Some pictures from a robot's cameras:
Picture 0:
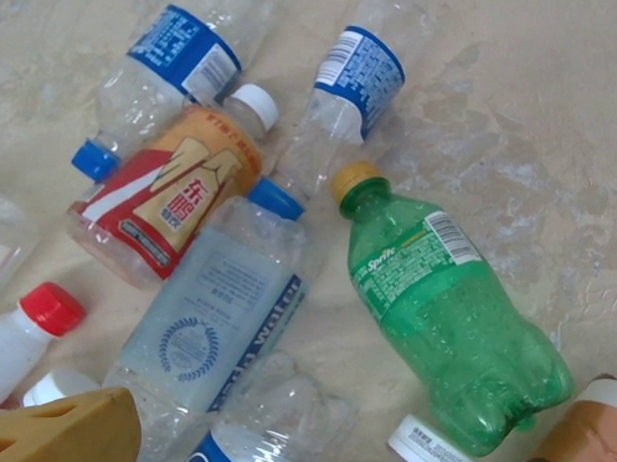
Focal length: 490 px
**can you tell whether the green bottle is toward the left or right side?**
right

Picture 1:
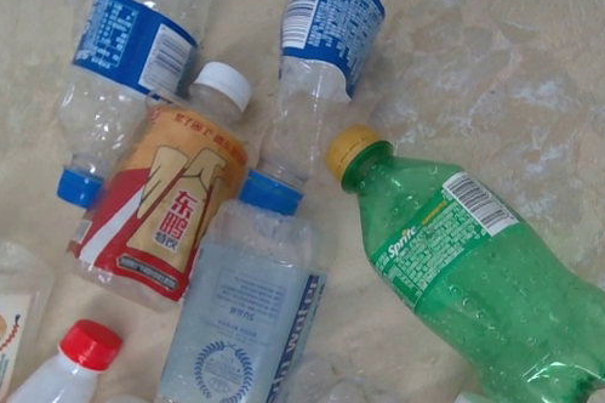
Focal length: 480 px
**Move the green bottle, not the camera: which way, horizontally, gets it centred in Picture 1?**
left

